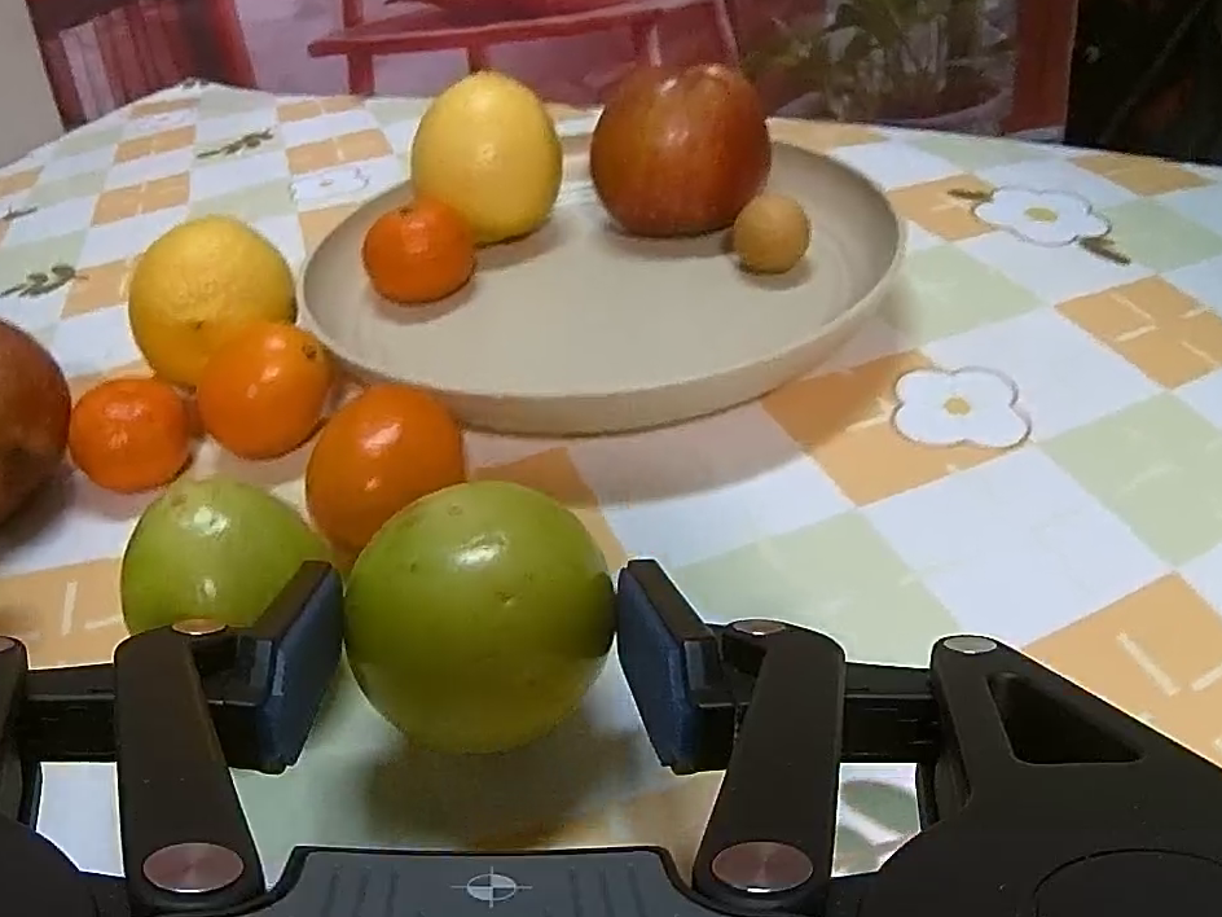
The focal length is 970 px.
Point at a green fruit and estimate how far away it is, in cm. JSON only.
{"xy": [477, 606], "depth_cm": 13.0}
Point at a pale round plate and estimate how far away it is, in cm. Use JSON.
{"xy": [585, 325], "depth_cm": 30.5}
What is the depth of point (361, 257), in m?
0.332
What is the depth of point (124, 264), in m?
0.425
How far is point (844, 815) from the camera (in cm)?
14.6
